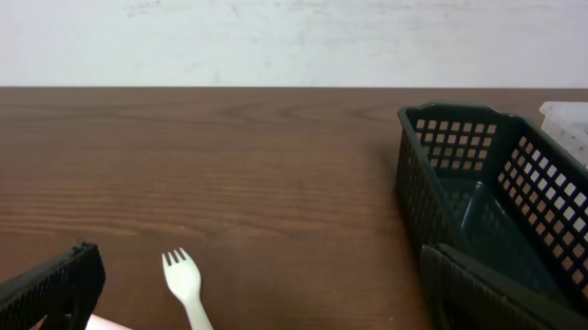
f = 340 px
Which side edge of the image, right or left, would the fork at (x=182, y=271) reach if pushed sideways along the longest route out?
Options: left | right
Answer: right
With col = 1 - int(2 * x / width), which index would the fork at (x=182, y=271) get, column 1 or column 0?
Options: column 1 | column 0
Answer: column 1
